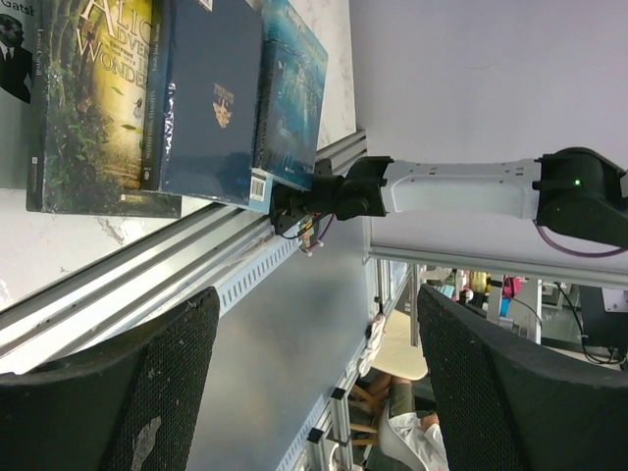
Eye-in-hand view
To center the gripper on the barcode sticker at (258, 183), go left or right? Reply in plain English. -> In the photo, the barcode sticker at (258, 183) is found to the left of the gripper.
Euclidean distance, fingertips → the navy book at (206, 46)? I need it in inches. A rough figure will do. Reply in plain English. -> Right now, the navy book at (206, 46) is 12in from the gripper tips.
Give the depth of the barcode sticker at (258, 183) relative to the camera. I need it in inches. A rough figure will do. Reply in plain English. -> The camera depth at the barcode sticker at (258, 183) is 20in.
